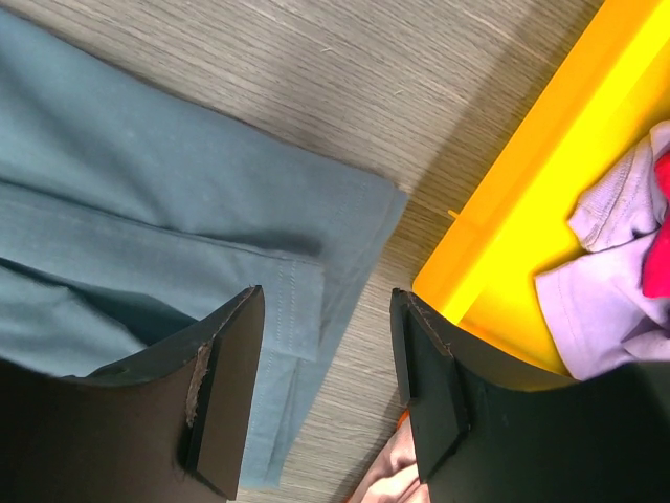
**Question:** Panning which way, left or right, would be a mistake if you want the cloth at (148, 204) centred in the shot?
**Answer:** right

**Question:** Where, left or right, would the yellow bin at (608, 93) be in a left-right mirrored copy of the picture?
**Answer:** left

